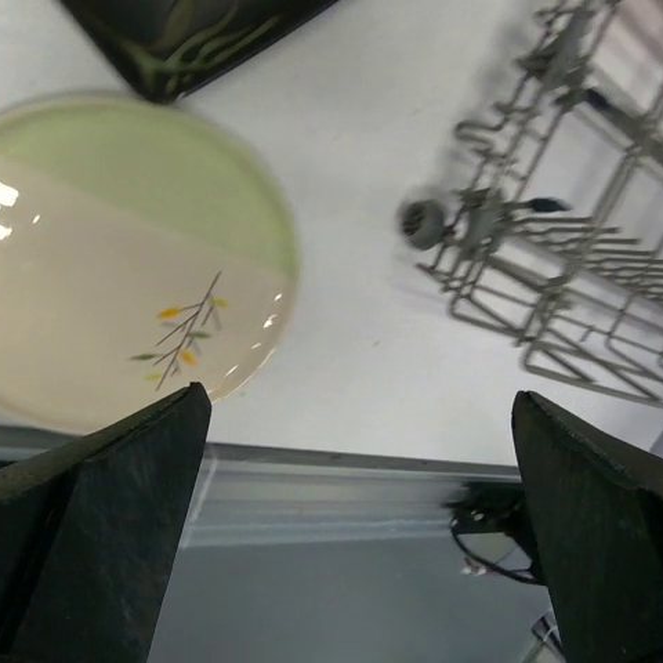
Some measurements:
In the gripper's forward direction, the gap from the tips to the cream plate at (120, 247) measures 6 in.
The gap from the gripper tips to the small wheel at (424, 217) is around 9 in.
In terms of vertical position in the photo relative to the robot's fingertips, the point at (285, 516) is further down.
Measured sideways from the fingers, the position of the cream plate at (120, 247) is 6 in left.
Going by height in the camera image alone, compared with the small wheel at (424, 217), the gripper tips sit lower.
